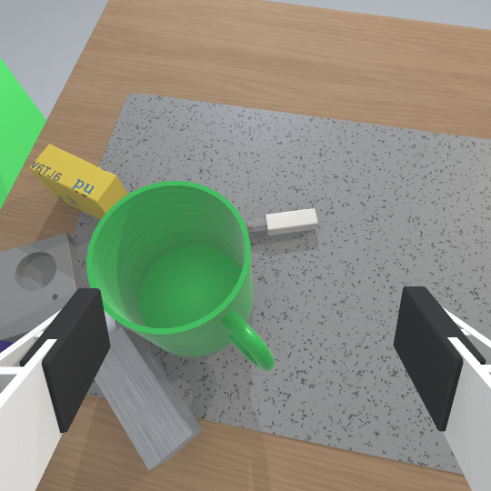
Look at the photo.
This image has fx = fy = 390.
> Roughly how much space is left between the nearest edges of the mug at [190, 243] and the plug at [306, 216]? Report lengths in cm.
2.1 cm
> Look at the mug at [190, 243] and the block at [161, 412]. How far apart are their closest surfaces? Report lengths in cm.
0.5 cm
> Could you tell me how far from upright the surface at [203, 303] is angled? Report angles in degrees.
90 degrees
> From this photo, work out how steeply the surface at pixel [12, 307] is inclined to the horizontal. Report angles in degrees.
0 degrees
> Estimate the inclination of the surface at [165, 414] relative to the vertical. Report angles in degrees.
90 degrees
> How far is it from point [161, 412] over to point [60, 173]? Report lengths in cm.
19.0 cm
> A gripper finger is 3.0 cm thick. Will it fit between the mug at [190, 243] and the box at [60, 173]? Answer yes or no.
yes
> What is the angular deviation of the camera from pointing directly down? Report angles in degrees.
22 degrees
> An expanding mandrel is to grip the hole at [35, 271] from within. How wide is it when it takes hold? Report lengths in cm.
3.2 cm
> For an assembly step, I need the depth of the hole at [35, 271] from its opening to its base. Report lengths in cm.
0.9 cm
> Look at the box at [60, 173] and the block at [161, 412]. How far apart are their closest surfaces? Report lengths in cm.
9.6 cm
